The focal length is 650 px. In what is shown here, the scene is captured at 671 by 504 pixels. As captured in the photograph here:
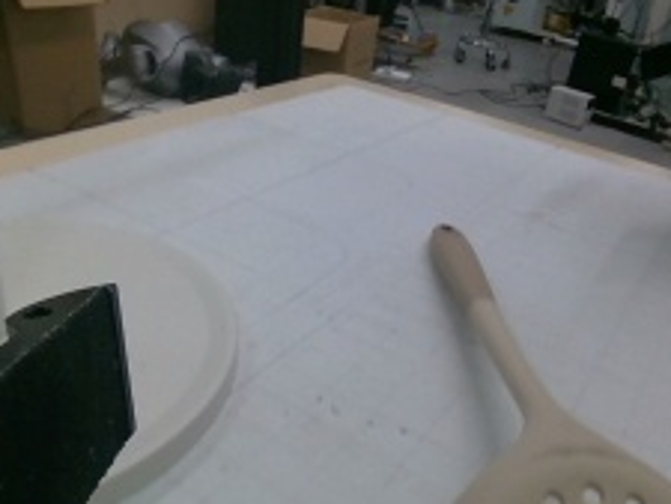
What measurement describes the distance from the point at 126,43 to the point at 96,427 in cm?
272.1

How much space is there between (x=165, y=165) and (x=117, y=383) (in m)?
0.42

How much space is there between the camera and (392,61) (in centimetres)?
358.3

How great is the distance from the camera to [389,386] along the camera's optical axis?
295 millimetres

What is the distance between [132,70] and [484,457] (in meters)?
2.53

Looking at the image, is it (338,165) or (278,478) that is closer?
(278,478)

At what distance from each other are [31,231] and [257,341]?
5.74 inches

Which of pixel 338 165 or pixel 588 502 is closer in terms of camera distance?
pixel 588 502

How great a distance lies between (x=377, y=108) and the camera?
68.7cm

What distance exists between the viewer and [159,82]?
254.2cm

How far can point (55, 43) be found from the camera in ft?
6.91

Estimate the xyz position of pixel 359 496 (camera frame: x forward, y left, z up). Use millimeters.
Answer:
(237, -9, -91)

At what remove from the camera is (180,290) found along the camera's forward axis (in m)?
0.33

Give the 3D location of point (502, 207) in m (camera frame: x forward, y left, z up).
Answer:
(0.490, -0.128, 0.034)

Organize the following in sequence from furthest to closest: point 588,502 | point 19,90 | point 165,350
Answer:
1. point 19,90
2. point 165,350
3. point 588,502

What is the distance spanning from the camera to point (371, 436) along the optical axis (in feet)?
0.87

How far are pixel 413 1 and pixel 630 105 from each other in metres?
1.64

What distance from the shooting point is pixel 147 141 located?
0.52 m

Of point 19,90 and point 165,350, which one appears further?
point 19,90

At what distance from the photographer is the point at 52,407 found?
0.240ft

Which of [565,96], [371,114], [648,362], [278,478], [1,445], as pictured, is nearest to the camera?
[1,445]

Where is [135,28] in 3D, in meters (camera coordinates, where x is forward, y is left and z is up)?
(2.589, 0.770, 0.865)

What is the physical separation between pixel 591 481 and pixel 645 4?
3391 mm
